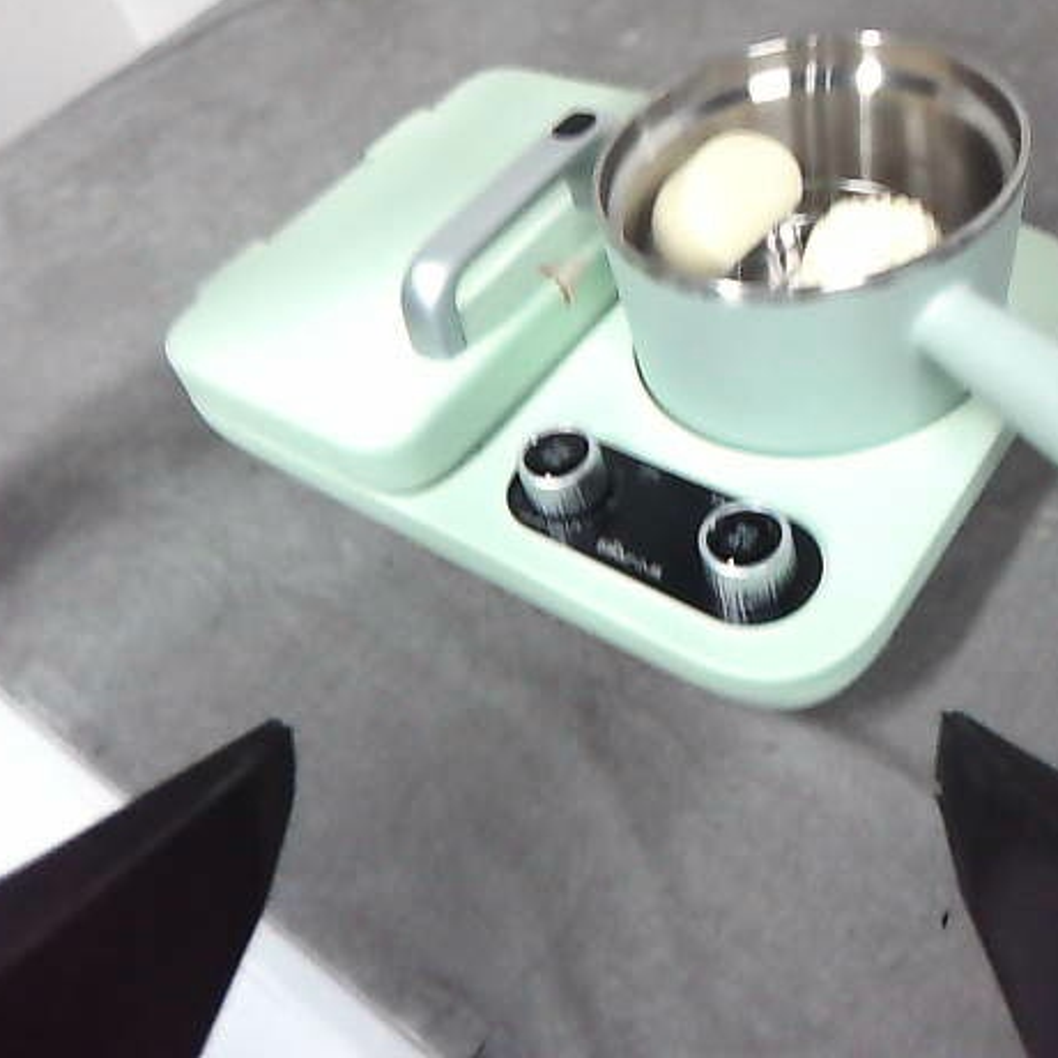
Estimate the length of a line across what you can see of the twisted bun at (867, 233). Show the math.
Real span ≈ 4.9 cm
Edge pixels: (798, 269), (921, 206)
Span in the image = √((921 - 798)² + (269 - 206)²) = 138 px
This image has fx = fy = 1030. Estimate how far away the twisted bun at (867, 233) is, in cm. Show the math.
Distance from the camera = focal length · real span / span in the image = 1030 · 4.9 / 138 = 36.6 cm
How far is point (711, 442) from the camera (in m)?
0.415
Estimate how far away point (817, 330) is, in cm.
34.8
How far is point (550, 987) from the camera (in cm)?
35.1
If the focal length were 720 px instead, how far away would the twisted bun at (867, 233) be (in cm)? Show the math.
Distance from the camera = focal length · real span / span in the image = 720 · 4.9 / 138 = 25.6 cm
